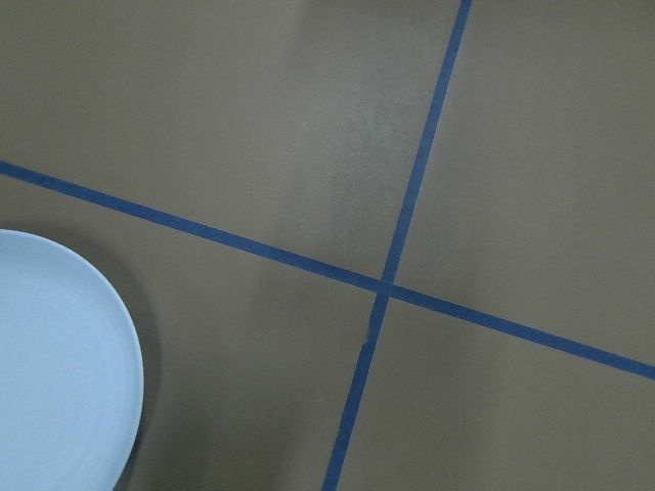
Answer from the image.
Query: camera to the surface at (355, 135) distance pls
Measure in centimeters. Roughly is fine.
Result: 40
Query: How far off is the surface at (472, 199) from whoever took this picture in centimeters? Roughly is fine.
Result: 39
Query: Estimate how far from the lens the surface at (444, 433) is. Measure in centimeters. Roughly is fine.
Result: 34
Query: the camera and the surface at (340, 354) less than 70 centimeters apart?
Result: yes
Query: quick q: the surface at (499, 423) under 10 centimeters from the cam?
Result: no
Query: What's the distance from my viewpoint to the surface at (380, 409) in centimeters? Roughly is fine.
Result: 34
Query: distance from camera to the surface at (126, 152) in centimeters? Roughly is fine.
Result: 38
